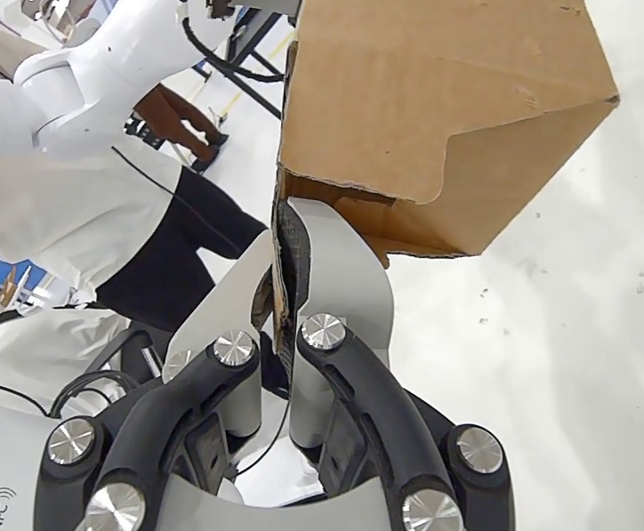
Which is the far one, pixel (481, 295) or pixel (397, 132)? pixel (481, 295)
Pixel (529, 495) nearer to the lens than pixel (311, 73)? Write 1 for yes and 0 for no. 0
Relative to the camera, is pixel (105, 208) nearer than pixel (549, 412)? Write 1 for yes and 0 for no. 0
